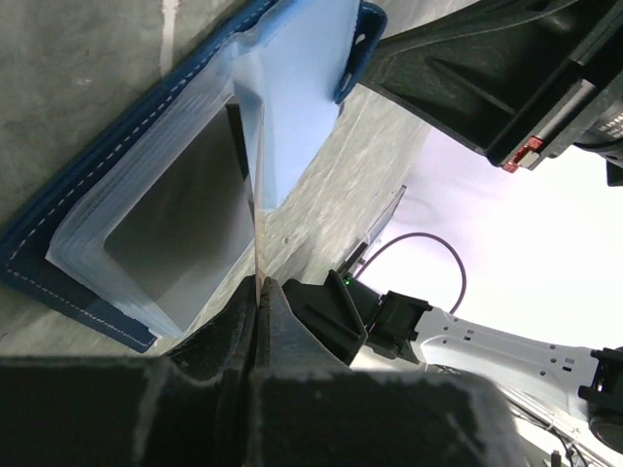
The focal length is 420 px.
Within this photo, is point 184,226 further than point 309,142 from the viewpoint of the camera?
No

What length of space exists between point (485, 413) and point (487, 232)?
31.74 inches

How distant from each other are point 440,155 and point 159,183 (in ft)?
2.346

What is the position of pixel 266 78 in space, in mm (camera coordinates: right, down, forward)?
(-14, -47, 128)

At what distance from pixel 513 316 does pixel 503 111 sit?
0.728 m

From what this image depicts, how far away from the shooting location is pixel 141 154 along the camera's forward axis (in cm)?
10.0

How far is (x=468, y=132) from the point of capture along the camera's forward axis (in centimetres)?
21.3

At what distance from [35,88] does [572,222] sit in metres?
0.776

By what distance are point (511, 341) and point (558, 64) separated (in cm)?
38.7

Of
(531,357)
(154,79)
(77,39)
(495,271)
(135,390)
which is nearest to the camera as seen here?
(135,390)

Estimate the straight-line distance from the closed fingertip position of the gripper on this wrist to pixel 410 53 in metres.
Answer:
0.127

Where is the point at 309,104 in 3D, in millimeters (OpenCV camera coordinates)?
(-1, -51, 168)

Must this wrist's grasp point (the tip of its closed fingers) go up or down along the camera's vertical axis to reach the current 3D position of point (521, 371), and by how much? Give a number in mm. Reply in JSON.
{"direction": "down", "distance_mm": 132}

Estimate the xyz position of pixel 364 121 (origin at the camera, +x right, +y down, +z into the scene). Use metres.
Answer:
(0.036, -0.078, 0.295)

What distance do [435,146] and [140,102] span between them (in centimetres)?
71.2

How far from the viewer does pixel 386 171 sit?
0.511 m

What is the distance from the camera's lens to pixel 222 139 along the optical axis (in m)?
0.120

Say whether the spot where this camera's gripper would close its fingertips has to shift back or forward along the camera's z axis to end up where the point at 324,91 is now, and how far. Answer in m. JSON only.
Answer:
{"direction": "forward", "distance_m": 0.028}

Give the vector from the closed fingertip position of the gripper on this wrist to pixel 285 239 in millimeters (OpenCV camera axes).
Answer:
(0, -14, 133)

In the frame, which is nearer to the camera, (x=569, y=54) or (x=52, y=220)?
(x=52, y=220)

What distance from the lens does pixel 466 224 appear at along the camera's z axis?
794mm

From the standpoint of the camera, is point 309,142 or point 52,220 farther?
point 309,142

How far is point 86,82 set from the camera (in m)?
0.084

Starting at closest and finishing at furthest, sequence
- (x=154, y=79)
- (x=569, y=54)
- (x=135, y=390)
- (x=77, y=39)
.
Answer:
(x=135, y=390), (x=77, y=39), (x=154, y=79), (x=569, y=54)

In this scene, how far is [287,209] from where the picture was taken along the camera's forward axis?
0.250 meters

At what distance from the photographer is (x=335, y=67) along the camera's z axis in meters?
0.174

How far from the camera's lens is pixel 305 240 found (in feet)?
1.096
